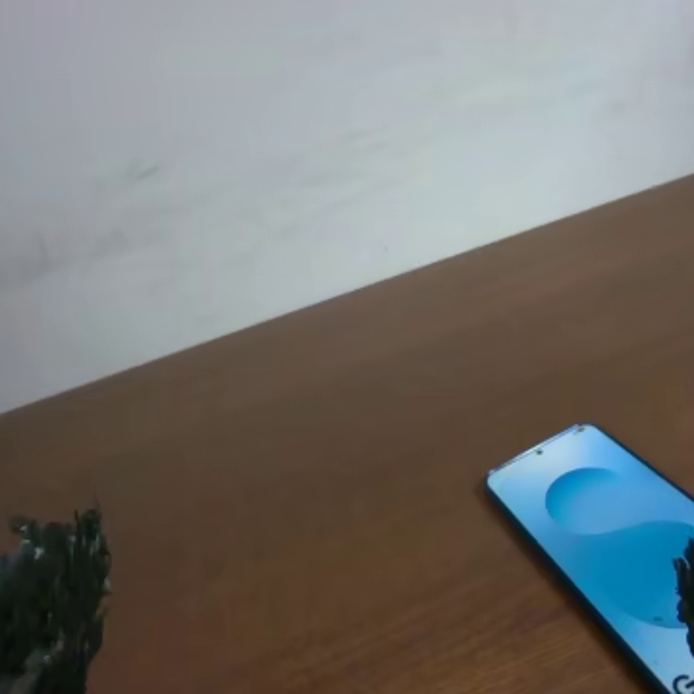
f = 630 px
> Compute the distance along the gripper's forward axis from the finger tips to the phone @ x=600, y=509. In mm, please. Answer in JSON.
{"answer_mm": 172}
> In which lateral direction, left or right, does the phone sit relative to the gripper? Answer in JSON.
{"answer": "right"}
